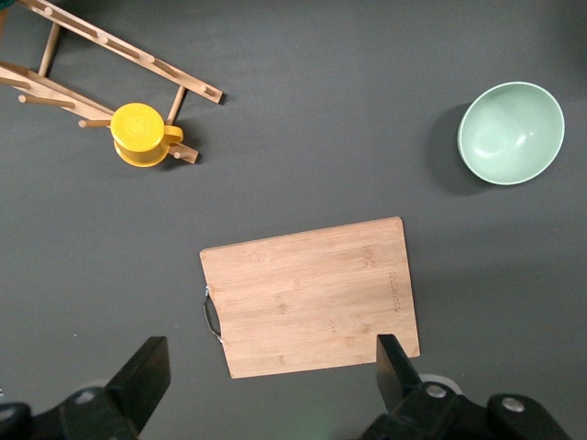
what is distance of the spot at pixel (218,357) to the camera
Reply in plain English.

Looks like 636 millimetres.

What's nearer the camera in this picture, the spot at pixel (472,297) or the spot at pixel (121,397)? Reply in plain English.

The spot at pixel (121,397) is in front.

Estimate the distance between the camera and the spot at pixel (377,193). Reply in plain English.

I'd estimate 556 millimetres.

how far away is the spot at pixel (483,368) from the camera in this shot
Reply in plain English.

Somewhere near 595 millimetres.

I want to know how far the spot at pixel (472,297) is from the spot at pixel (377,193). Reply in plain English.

About 232 millimetres.

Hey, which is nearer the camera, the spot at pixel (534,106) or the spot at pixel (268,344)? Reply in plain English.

The nearer one is the spot at pixel (534,106).

